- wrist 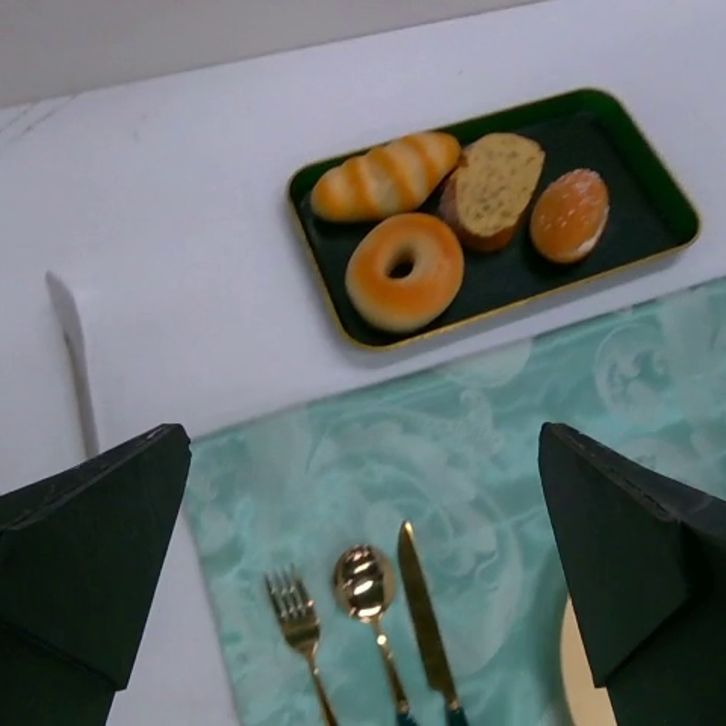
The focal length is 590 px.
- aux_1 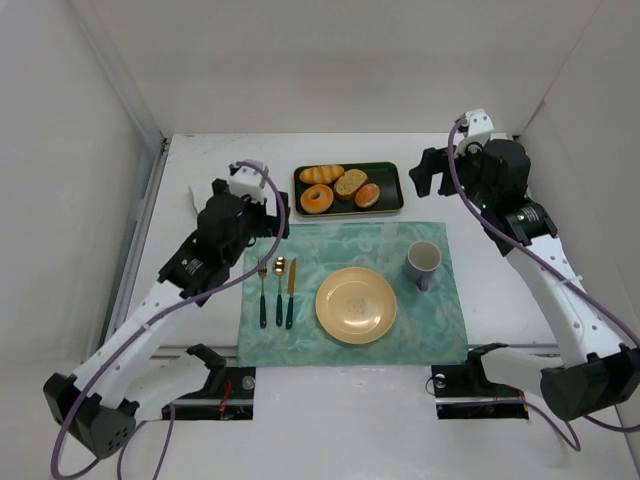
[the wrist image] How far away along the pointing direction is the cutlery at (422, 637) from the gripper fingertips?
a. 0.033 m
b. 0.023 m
b
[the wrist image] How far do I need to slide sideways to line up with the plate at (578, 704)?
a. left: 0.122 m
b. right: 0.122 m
b
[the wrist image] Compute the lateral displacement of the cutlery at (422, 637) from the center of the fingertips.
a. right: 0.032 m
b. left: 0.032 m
a
